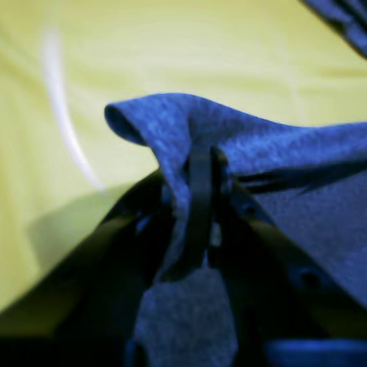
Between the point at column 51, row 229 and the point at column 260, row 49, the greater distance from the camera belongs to the point at column 260, row 49.
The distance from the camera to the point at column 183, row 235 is 9.6 cm.
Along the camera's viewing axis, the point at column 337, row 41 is 35.6 cm out.
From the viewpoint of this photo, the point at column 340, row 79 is 33.3 cm away.
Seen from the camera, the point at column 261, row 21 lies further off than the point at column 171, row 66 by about 6.4 cm.
